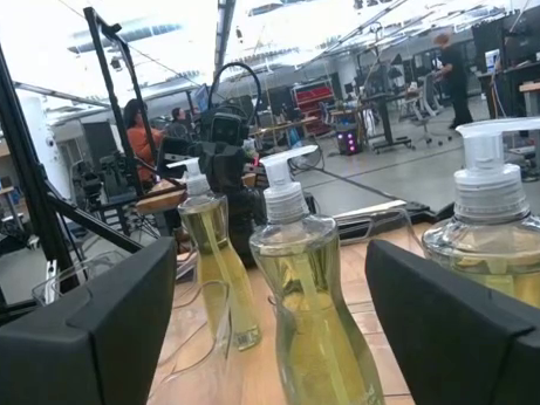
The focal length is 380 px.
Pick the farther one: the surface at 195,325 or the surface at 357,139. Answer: surface at 357,139
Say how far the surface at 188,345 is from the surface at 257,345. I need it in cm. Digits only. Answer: 9.0
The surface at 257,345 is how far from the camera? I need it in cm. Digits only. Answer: 43.3
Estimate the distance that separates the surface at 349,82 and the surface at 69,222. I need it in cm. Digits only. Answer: 481.3
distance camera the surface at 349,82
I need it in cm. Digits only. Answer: 503.6
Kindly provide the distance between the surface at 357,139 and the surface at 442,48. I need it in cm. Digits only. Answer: 146.5
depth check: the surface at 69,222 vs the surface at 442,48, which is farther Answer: surface at 442,48
